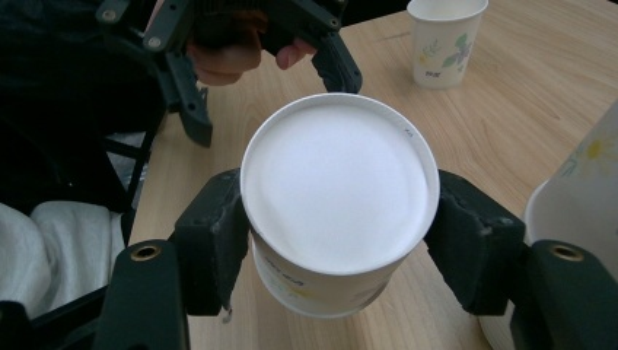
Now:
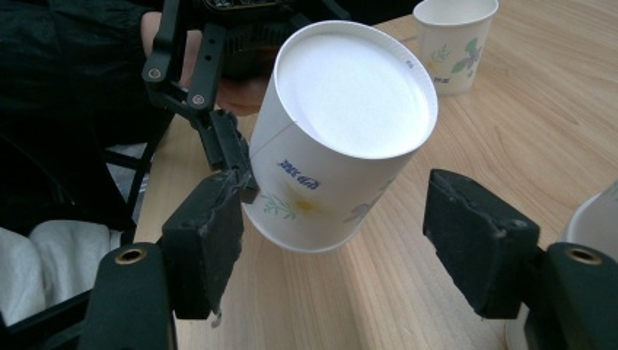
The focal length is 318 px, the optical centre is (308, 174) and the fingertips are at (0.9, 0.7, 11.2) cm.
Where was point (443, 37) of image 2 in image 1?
[435, 32]
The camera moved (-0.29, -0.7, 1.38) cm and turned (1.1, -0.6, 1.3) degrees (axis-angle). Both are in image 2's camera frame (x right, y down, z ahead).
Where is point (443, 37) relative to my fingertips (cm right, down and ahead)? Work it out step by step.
In image 1: (435, 32)
Lens distortion: small
Corrected for the turn = (435, 32) rotated by (-1.1, 0.6, -1.3) degrees = (435, 36)
Shift in x = 435 − 443 = -8 px, too small to triangulate
Depth ≈ 28.5 cm
Right of the camera ≈ 12.3 cm
Down from the camera ≈ -12.4 cm
Offset = (right, down, depth) − fingertips = (12.3, -12.4, 28.5) − (0.9, 0.7, 11.2) = (11.4, -13.1, 17.3) cm
Between the fingers? no
